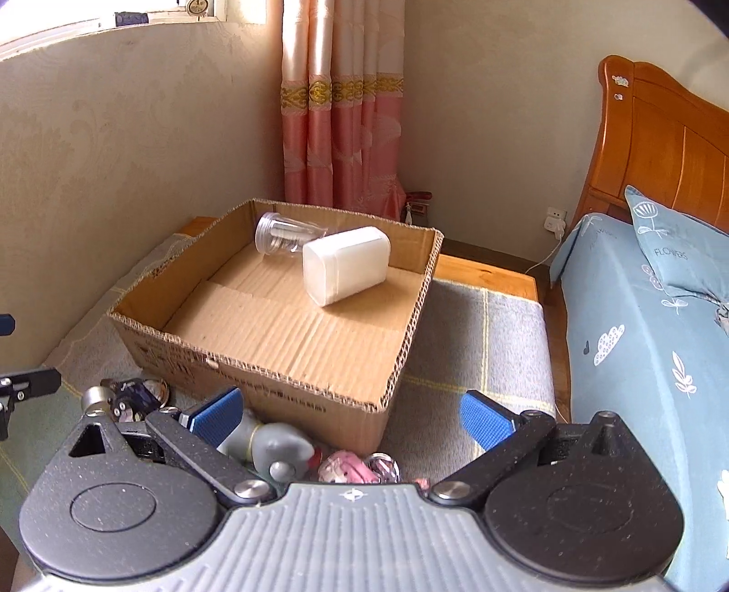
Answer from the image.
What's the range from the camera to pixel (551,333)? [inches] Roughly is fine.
41
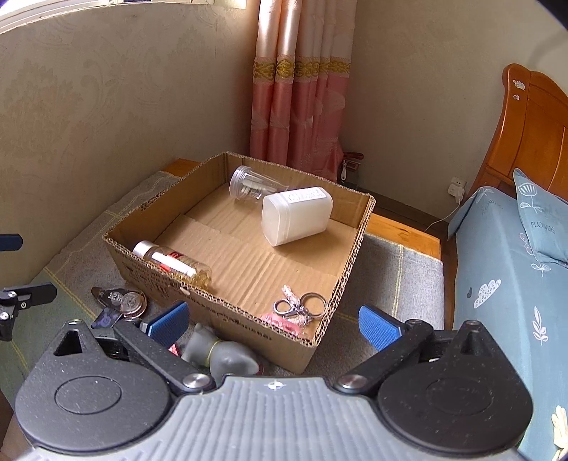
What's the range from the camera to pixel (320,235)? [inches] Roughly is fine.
15
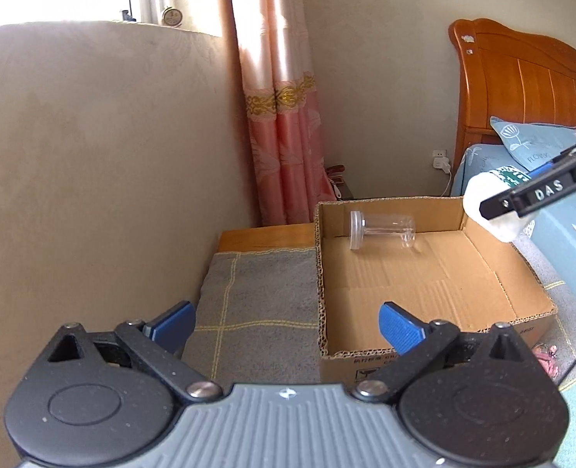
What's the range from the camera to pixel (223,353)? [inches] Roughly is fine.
12
